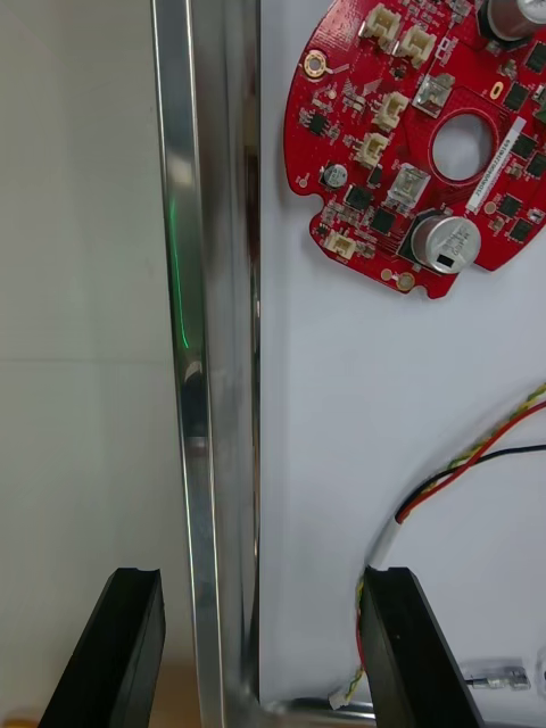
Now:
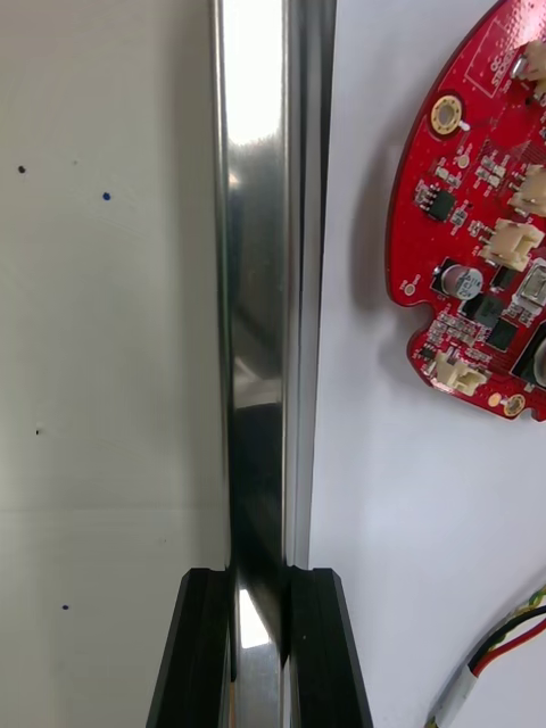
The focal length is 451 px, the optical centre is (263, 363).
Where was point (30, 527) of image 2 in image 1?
[313, 375]
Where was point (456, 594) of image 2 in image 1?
out of view
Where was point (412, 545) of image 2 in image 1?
out of view
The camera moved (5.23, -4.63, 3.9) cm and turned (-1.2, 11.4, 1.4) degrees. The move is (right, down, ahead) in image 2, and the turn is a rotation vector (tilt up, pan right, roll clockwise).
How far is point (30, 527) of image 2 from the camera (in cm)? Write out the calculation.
Match in image 1: (313, 375)
Lens distortion: small
Without the rotation = (313, 375) rotated by (1.2, -11.4, -1.4) degrees = (223, 365)
Shift in x = 223 - 30 = 193 px
Pixels from centre = 223 - 263 = -40 px
Depth = (focal length * move right - pixels from centre * move ahead) / shift = (451 * 5.23 - (-40) * 3.9) / 193 = (2358.73 - (-156)) / 193 = 2514.73 / 193 = 13.0 cm
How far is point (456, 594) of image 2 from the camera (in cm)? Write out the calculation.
Match in image 1: out of view, so can't triangulate
Estimated depth ≈ 14.8 cm
